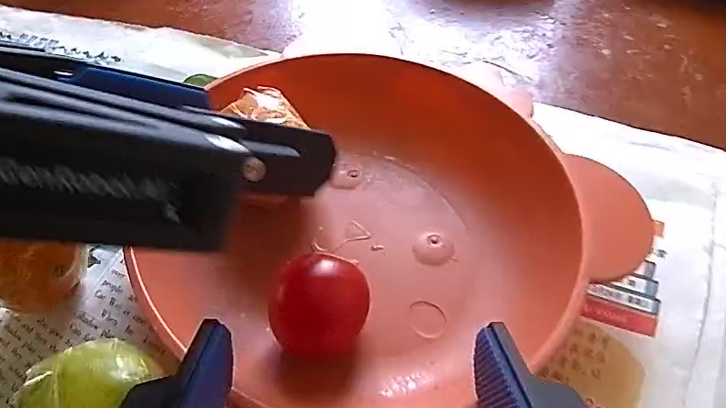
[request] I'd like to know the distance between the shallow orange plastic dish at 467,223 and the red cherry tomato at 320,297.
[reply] 62 mm
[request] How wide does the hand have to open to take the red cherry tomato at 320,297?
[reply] 27 mm
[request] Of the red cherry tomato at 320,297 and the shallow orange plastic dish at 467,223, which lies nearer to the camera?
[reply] the red cherry tomato
